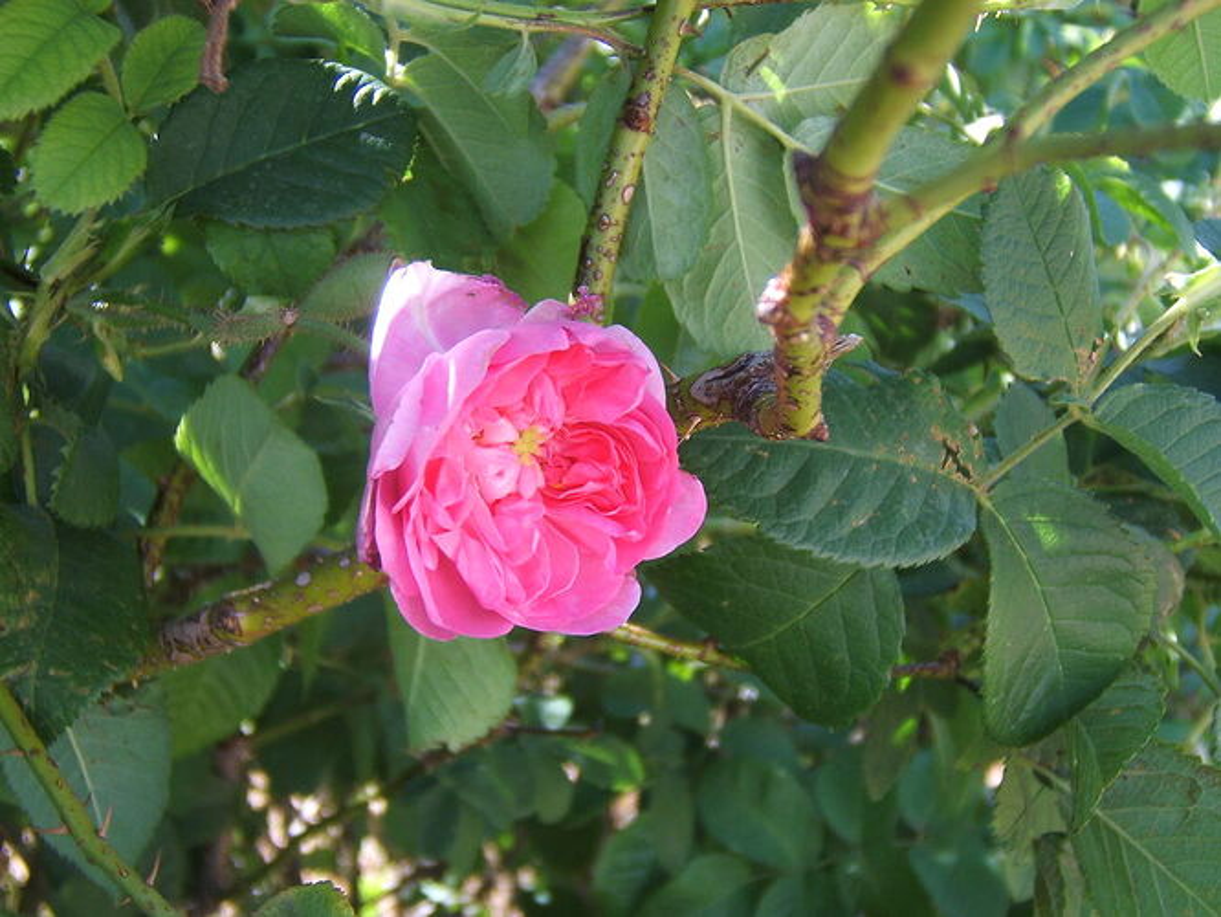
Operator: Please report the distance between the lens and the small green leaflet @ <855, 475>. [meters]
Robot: About 0.418 m from the camera.
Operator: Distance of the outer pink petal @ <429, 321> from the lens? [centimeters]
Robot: It's about 37.8 cm away.
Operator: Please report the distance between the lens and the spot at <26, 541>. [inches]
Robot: Roughly 17.1 in.
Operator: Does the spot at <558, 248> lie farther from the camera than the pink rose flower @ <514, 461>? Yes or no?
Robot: Yes.
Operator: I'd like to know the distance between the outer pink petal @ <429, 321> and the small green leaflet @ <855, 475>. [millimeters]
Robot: That's roughly 91 mm.
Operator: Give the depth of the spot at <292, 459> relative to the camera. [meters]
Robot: 0.454 m or so.
